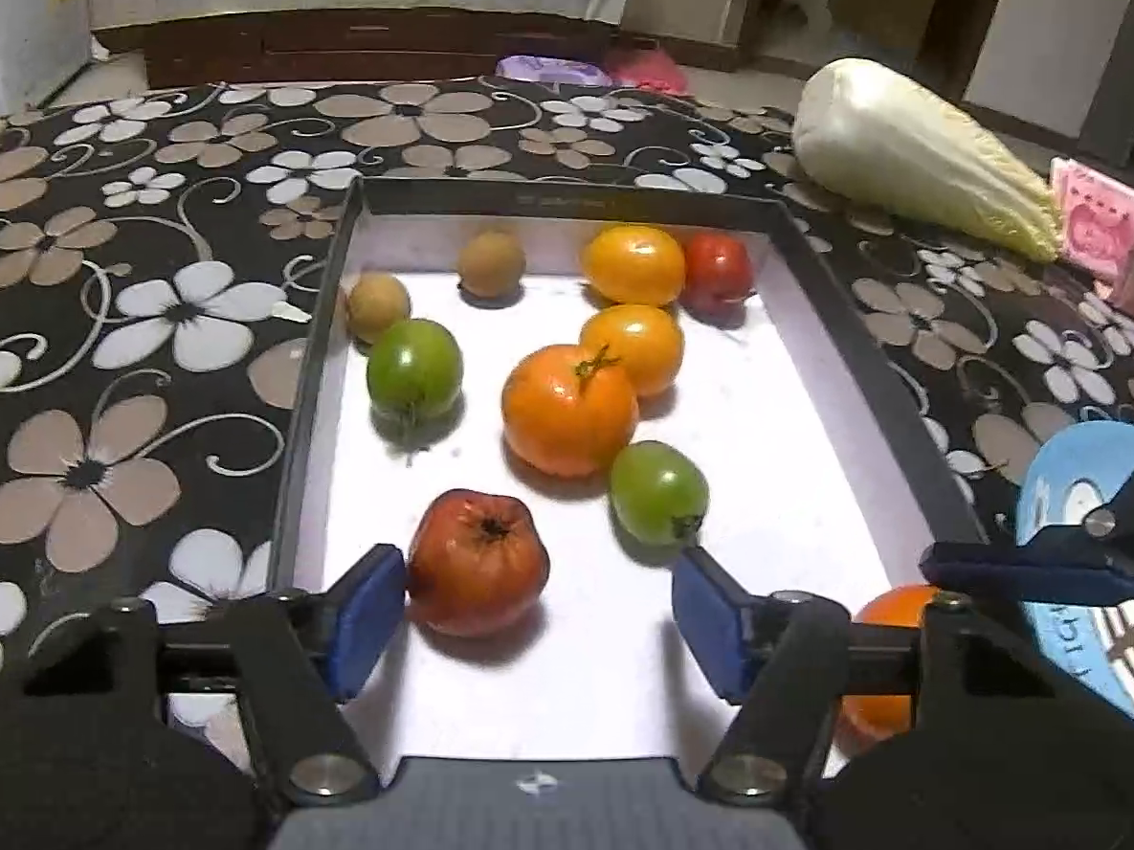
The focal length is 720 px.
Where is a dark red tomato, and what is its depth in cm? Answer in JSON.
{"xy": [477, 560], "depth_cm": 15.4}
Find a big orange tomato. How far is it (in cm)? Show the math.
Location: (569, 407)
Edges: (505, 384), (629, 441)
Size in the image = √((629 - 505)² + (441 - 384)²) = 136 px
True size ≈ 3.8 cm
Depth = focal length · true size / size in the image = 720 · 3.8 / 136 = 20.1 cm
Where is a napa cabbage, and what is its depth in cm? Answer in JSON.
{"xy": [914, 168], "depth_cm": 35.8}
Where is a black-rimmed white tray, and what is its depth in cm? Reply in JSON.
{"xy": [313, 407], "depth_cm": 18.3}
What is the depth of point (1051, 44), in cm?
207.2
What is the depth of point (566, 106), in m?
0.440
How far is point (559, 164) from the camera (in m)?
0.376
